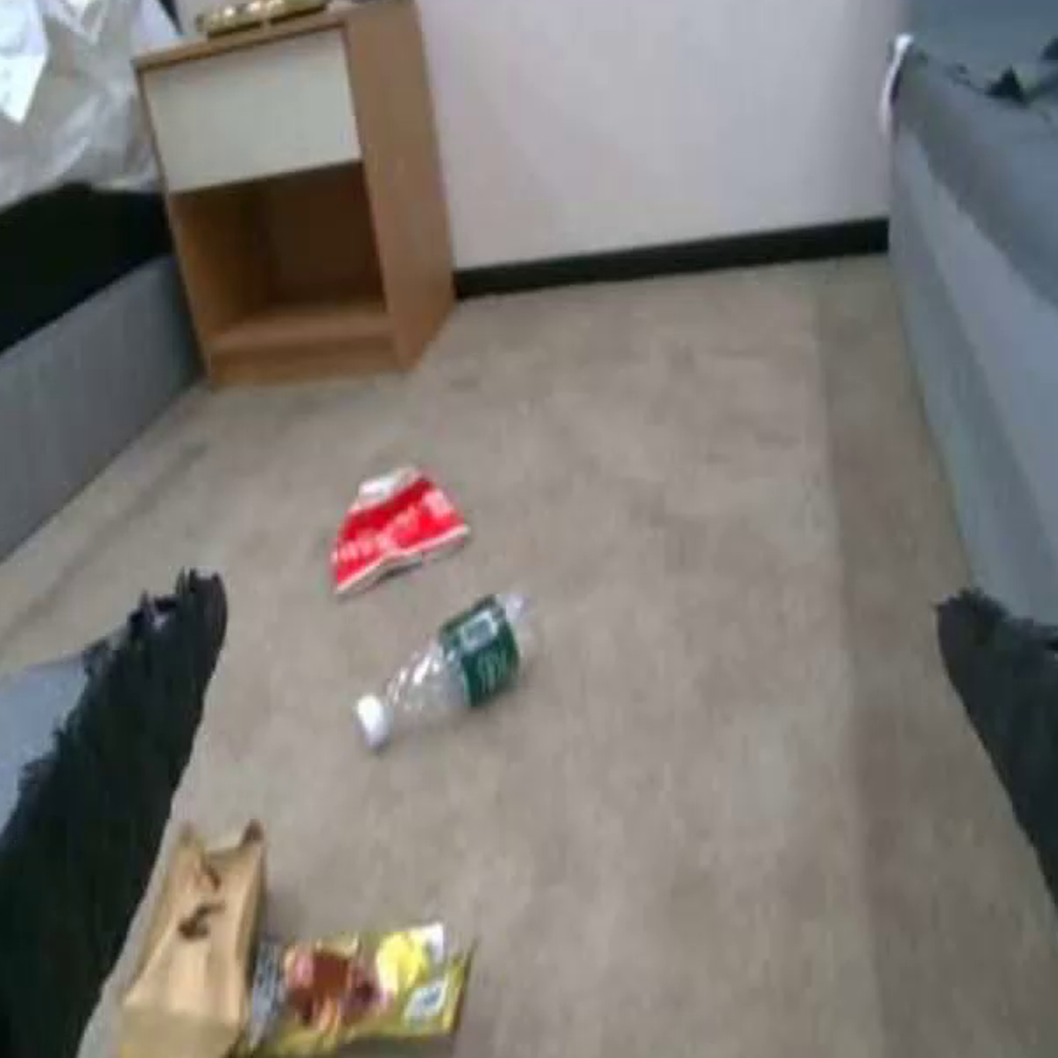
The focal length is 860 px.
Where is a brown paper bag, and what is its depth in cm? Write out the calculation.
Pixel: (187, 1000)
Opposite edges: (134, 979), (246, 1016)
Size in the image = sqrt((246 - 134)^2 + (1016 - 979)^2) = 118 px
True size: about 7.8 cm
Depth = focal length * true size / size in the image = 860 * 7.8 / 118 = 56.8 cm
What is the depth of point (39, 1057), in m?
0.08
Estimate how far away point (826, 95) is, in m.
1.47
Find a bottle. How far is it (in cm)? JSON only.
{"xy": [473, 658], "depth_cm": 78.2}
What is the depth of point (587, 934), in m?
0.61
